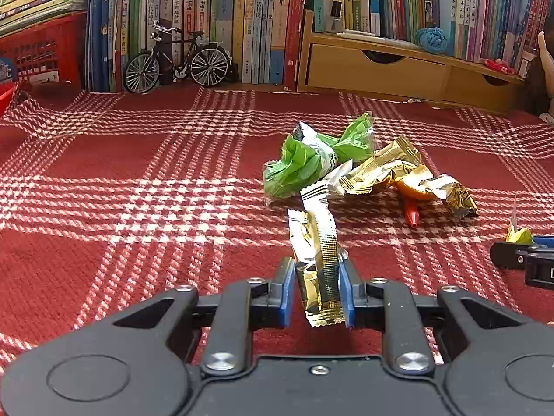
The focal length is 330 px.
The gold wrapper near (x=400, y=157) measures 28 mm across.
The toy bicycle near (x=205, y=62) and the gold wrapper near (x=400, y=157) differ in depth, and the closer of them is the gold wrapper.
